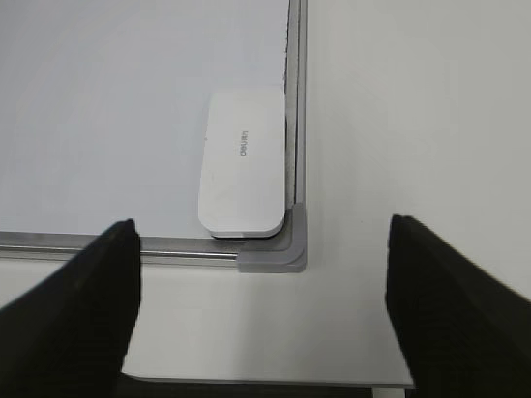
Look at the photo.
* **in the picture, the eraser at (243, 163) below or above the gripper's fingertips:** above
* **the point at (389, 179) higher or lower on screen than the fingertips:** higher
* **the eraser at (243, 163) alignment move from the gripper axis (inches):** 0.4 left, then 3.1 down
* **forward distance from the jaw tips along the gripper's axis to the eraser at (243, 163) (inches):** 8.5
